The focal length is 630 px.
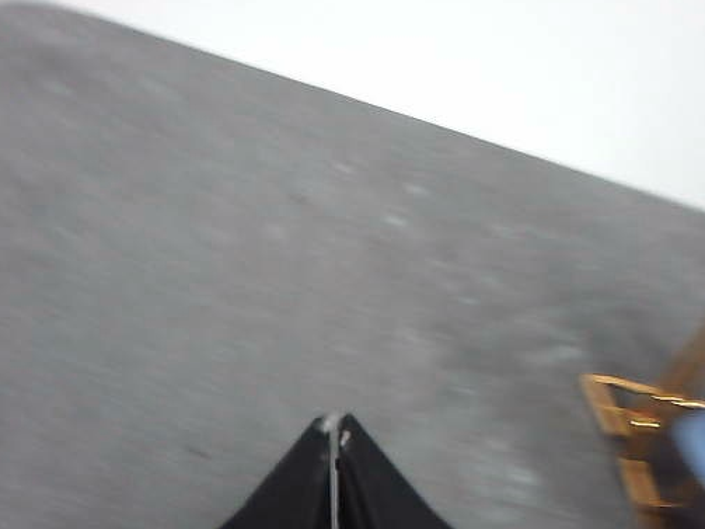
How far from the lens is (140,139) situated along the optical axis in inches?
18.46

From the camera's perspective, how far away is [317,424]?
4.67 inches

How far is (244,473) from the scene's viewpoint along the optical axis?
0.832ft

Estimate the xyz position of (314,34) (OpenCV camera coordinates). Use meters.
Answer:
(-0.040, -0.241, 0.676)

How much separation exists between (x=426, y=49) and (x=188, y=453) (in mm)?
541

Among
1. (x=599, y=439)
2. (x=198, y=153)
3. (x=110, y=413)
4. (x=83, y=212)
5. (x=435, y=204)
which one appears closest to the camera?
(x=110, y=413)

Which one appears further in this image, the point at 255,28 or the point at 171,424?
the point at 255,28

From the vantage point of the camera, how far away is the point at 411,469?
0.931ft

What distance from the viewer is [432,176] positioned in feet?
1.93

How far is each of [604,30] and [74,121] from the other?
51.6cm

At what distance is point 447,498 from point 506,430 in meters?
0.07

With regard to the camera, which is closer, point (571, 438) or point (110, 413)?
point (110, 413)

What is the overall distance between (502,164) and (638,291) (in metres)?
0.21

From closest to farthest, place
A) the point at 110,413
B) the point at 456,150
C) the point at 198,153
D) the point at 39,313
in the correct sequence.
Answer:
the point at 110,413, the point at 39,313, the point at 198,153, the point at 456,150

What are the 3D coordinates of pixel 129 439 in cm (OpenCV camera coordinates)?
(-8.9, 7.0, 24.9)

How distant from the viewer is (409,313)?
1.270ft

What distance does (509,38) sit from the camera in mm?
671

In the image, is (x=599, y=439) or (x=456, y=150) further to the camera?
(x=456, y=150)

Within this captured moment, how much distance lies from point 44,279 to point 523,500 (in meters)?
0.25

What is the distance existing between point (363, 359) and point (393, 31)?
44.5cm

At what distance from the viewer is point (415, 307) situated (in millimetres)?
395

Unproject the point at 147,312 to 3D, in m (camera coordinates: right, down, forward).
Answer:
(-0.102, 0.024, 0.315)

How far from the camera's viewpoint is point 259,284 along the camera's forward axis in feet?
1.20
